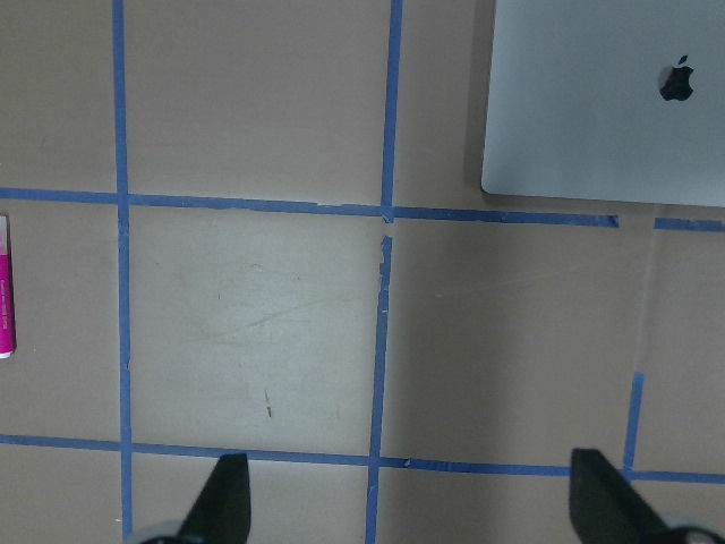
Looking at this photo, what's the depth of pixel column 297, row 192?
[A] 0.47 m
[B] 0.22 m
[A]
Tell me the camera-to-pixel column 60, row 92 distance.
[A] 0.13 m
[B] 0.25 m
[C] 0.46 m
[C]
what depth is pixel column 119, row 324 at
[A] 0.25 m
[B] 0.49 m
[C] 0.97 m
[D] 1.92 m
[B]
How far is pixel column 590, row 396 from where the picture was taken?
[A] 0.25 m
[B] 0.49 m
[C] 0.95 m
[B]
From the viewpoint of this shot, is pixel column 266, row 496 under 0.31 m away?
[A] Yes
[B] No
[B]
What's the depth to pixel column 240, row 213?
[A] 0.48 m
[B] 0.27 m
[A]
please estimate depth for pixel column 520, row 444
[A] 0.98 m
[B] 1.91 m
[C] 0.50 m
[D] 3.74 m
[C]
